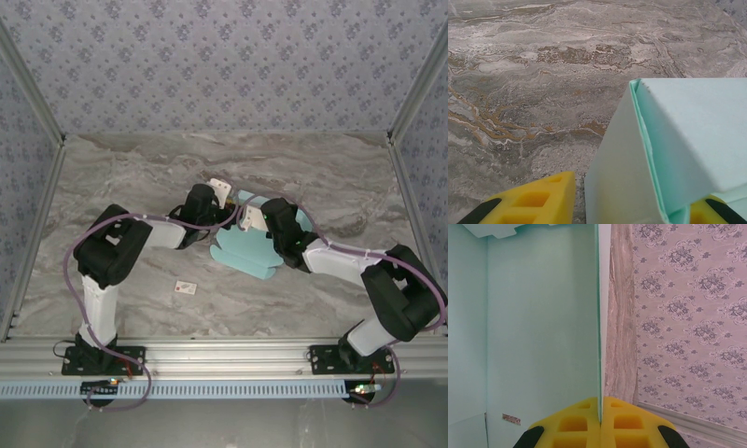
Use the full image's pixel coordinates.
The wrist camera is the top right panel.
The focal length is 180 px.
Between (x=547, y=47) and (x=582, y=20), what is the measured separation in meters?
0.081

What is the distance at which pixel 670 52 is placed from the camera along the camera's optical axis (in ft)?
0.884

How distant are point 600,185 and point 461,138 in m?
0.105

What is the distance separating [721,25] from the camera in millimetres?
389

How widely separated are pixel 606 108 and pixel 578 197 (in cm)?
8.4

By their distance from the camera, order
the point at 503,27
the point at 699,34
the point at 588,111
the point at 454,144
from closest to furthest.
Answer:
the point at 454,144, the point at 588,111, the point at 503,27, the point at 699,34

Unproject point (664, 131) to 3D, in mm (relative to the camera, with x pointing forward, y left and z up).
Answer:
(63, -22, -7)

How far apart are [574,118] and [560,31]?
124mm

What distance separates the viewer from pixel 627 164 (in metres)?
0.077

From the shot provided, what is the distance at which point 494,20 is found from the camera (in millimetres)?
204

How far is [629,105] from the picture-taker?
0.260 feet

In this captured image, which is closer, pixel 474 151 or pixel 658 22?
pixel 474 151

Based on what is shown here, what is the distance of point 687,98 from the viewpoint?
0.074 meters

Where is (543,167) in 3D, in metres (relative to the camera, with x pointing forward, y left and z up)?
(0.135, 0.041, -0.041)

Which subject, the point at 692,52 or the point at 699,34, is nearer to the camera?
the point at 692,52

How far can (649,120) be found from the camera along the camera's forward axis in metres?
0.070

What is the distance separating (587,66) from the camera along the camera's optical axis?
205mm
